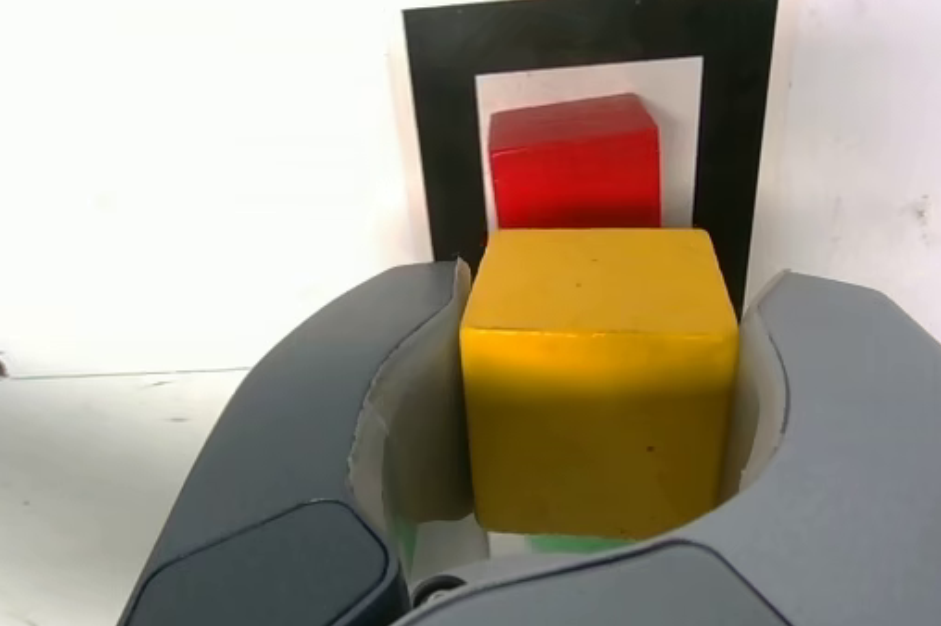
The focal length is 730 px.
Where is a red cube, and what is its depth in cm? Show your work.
Location: (573, 163)
Edge pixels: (491, 161), (658, 161)
Apparent size = 658 - 491 = 167 px
Actual size ≈ 3.9 cm
Depth = focal length * actual size / apparent size = 730 * 3.9 / 167 = 17.0 cm
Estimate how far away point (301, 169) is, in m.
0.21
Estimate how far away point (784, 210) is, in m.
0.21
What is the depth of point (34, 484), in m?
0.29
